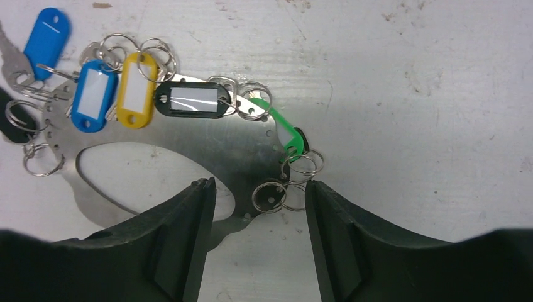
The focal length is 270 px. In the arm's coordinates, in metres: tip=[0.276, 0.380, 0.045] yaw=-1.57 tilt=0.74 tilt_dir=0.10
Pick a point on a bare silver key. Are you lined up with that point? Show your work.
Bare silver key: pixel (17, 68)
Going straight down, the gripper lands at: (263, 171)
Error right in the picture ≈ -0.167 m
Error up in the picture ≈ 0.068 m
Picture right, in the arm's axes = (cos(yaw), sin(yaw)) = (cos(-1.57), sin(-1.57)) = (0.001, -1.000)
Picture up, in the arm's axes = (-sin(yaw), cos(yaw)) = (1.000, 0.001)
Move = error right × picture right + error up × picture up = -0.167 × (0.001, -1.000) + 0.068 × (1.000, 0.001) = (0.068, 0.167) m
Goal = tip + move = (0.276, 0.380) + (0.068, 0.167) = (0.344, 0.547) m
Distance to move = √(0.068² + 0.167²) = 0.180 m
Lined up (within 0.02 m)? 0.180 ≥ 0.02, so no
